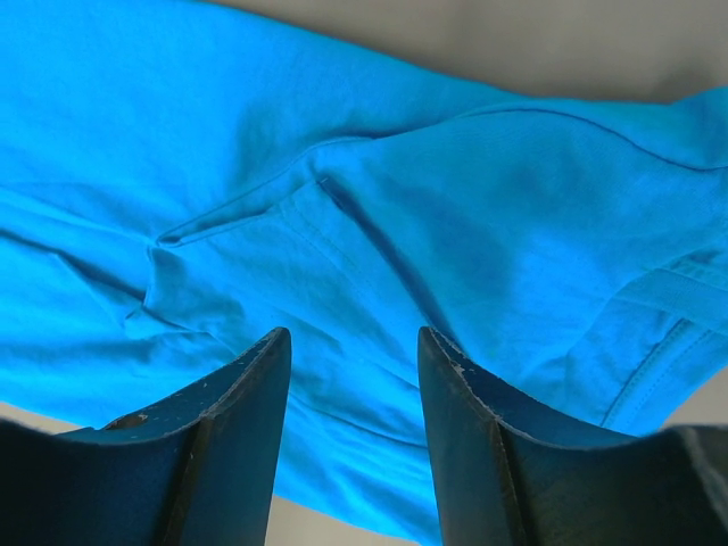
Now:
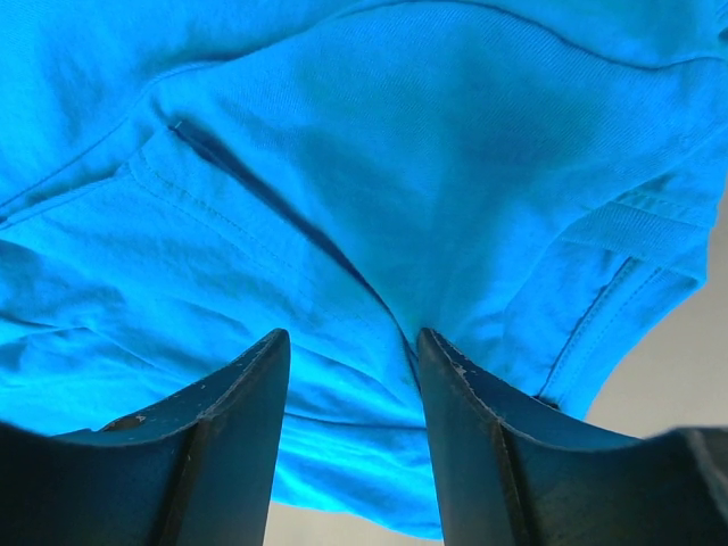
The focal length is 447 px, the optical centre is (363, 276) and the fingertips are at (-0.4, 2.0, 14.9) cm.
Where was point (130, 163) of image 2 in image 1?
[281, 204]
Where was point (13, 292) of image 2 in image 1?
[162, 297]
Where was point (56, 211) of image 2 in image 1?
[217, 236]
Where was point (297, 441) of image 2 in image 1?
[365, 458]
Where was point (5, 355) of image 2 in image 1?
[137, 349]
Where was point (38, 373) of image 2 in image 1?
[163, 367]
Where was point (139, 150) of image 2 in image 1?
[289, 196]
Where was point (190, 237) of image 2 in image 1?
[312, 266]
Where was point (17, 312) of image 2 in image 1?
[162, 313]
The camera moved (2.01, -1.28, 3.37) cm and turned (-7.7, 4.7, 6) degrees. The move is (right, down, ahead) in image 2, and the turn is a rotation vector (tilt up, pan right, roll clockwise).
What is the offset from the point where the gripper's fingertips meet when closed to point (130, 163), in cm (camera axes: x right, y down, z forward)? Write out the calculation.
In image 1: (281, 204)
Lens distortion: small
With the camera's turn undone = (281, 204) rotated by (7.7, -4.7, -6) degrees = (229, 150)
Parallax in x = 229 - 130 = 99 px
Pixels from centre = 229 - 363 = -134 px
Depth = (focal length * move right - pixels from centre * move ahead) / parallax = (447 * 2.01 - (-134) * 3.37) / 99 = (898.47 - (-451.58)) / 99 = 1350.05 / 99 = 13.6 cm
Right of the camera = (x - centre x) * depth / focal length = (130 - 363) * 13.6 / 447 = -7.1 cm
Down from the camera = (y - centre y) * depth / focal length = (163 - 276) * 13.6 / 447 = -3.4 cm
Offset = (right, down, depth) - fingertips = (-7.1, -3.4, 13.6) - (-0.4, 2.0, 14.9) = (-6.7, -5.4, -1.3) cm
Between the fingers? no
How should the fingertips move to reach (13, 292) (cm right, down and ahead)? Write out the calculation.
In image 1: (162, 297)
Lens distortion: small
With the camera's turn undone = (162, 297) rotated by (7.7, -4.7, -6) degrees = (117, 260)
Parallax in x = 117 - 13 = 104 px
Pixels from centre = 117 - 363 = -246 px
Depth = (focal length * move right - pixels from centre * move ahead) / parallax = (447 * 2.01 - (-246) * 3.37) / 104 = (898.47 - (-829.02)) / 104 = 1727.49 / 104 = 16.6 cm
Right of the camera ≈ -13.2 cm
Down from the camera ≈ 0.6 cm
Offset = (right, down, depth) - fingertips = (-13.2, 0.6, 16.6) - (-0.4, 2.0, 14.9) = (-12.8, -1.4, 1.7) cm
Between the fingers? no
